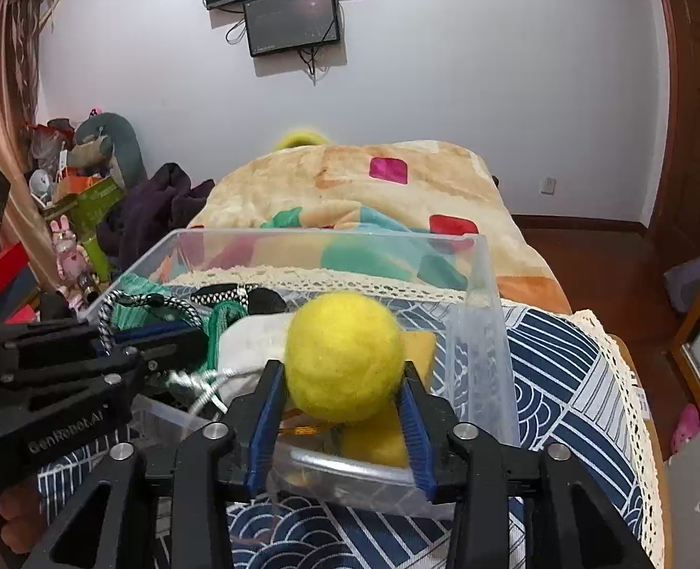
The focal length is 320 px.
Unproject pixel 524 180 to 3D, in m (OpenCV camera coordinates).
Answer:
(0.900, -0.537, 1.417)

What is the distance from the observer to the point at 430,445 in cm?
7.2

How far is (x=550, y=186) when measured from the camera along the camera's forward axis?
1.418 m

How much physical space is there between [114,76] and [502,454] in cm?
201.0

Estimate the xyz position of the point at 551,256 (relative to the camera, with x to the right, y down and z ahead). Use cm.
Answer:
(98.1, -14.2, 133.9)

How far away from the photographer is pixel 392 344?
0.339 ft

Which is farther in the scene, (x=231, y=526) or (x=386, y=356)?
(x=231, y=526)

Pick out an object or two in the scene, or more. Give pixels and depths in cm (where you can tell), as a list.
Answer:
- blue wave-patterned bedspread (554, 364): 18.0 cm
- clear plastic storage box (476, 306)

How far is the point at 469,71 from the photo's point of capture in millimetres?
1130

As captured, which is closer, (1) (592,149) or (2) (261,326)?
(2) (261,326)

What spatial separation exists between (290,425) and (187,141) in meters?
1.685

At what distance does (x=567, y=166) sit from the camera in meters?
1.334

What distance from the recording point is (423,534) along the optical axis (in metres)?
0.118

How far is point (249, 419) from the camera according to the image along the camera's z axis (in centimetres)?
7.9

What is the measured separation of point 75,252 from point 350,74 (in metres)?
1.287

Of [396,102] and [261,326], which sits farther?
[396,102]

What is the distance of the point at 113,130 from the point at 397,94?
1.425 metres

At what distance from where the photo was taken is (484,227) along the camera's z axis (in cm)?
49.8
